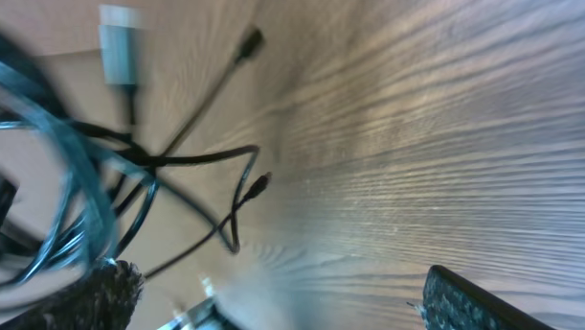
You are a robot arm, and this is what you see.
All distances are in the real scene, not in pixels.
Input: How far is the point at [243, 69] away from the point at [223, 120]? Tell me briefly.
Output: Somewhere around 9.8 cm.
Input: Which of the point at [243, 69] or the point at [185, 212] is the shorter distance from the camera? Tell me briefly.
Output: Should be the point at [243, 69].
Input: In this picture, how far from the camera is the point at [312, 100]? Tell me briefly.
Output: Roughly 25.6 cm from the viewpoint.
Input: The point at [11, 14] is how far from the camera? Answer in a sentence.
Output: Its depth is about 58.5 cm.
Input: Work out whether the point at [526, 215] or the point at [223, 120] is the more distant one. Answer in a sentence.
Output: The point at [223, 120] is further.
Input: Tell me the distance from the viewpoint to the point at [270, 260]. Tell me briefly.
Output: Maybe 44.7 cm.
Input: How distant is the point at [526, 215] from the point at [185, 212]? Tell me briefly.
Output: roughly 71.8 cm
